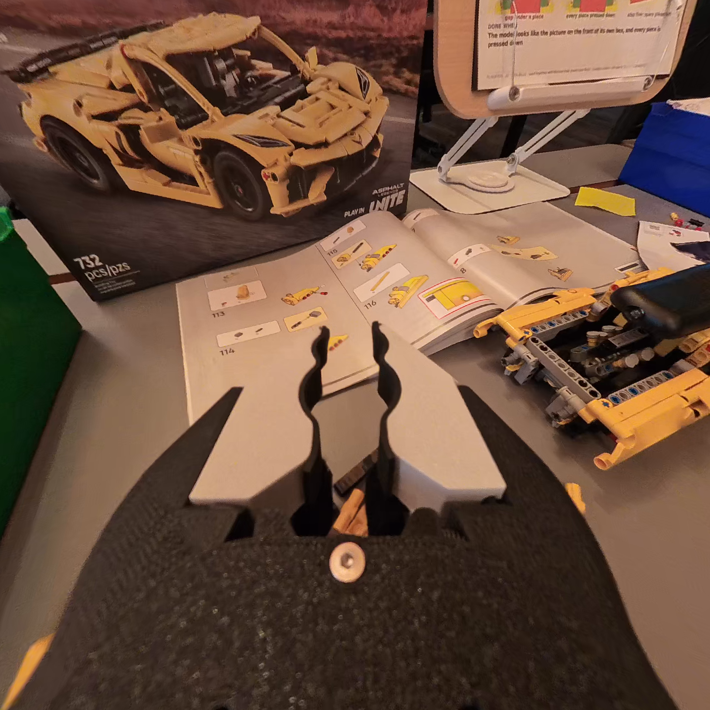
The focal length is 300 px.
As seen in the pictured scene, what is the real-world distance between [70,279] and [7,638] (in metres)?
0.312

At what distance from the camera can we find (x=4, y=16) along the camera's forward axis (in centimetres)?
17.5

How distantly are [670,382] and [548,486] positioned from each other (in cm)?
19.1

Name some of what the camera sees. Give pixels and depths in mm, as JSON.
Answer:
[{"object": "open instruction booklet", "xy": [326, 292], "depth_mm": 301}, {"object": "car", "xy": [599, 368], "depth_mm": 209}]

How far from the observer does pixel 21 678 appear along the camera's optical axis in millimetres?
123

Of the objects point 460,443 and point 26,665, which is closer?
point 460,443

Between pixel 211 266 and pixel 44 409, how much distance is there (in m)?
0.188

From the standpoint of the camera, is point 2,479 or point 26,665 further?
point 2,479

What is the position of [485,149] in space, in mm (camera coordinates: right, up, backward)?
(1055, 1660, -2412)

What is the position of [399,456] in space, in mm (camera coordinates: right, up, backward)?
(11, -25, -72)

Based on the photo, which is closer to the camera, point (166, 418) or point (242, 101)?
point (166, 418)

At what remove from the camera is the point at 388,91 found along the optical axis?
0.309 meters

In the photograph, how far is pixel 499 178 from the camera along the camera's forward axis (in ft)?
1.596

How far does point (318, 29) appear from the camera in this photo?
251 millimetres

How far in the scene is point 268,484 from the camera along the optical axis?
0.215 ft

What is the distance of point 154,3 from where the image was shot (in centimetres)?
20.0

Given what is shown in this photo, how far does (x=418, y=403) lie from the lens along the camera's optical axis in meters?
0.087

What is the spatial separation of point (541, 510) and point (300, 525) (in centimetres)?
14.2
